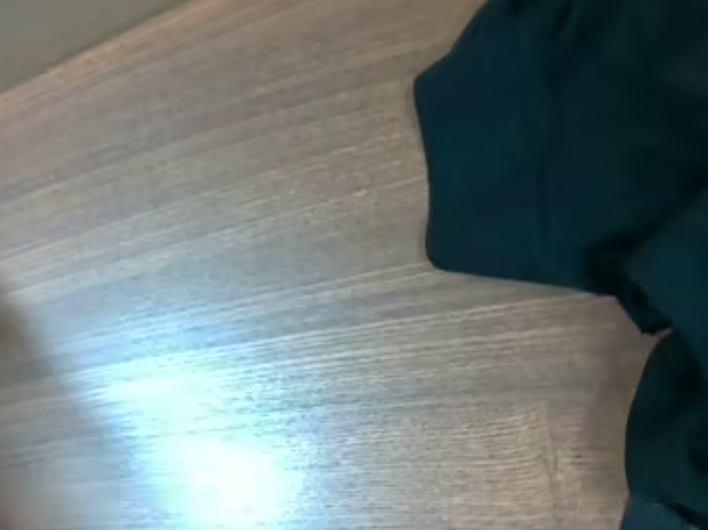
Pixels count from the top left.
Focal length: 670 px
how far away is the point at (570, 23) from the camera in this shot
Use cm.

Roughly 28.6cm from the viewpoint.

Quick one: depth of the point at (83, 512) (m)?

Approximately 0.374m.

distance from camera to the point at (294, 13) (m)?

I'd say 0.394m.

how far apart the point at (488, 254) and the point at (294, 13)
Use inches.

My estimate is 7.8in.

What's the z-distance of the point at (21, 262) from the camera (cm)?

It's about 44.5cm away.

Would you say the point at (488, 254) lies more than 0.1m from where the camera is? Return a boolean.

true

